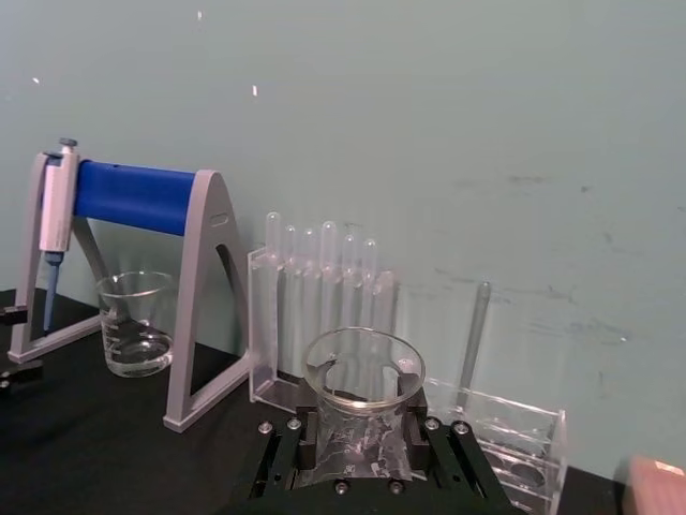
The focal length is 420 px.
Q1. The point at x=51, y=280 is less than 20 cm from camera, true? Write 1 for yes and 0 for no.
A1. 0

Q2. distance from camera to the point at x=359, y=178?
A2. 45.1 cm

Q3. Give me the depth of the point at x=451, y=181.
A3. 40.8 cm

